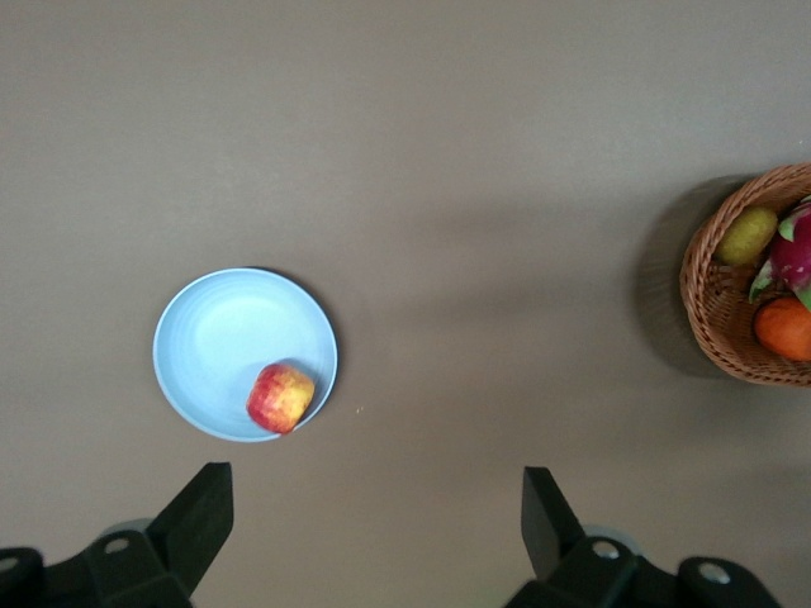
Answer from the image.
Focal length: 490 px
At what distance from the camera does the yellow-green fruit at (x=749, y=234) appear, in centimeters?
51.3

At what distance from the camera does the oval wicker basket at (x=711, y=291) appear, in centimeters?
57.7

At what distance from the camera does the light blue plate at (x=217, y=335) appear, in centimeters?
55.0

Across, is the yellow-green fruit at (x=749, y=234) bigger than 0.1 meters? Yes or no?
No

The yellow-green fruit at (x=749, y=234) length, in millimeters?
67

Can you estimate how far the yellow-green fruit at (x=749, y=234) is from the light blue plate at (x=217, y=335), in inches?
23.1

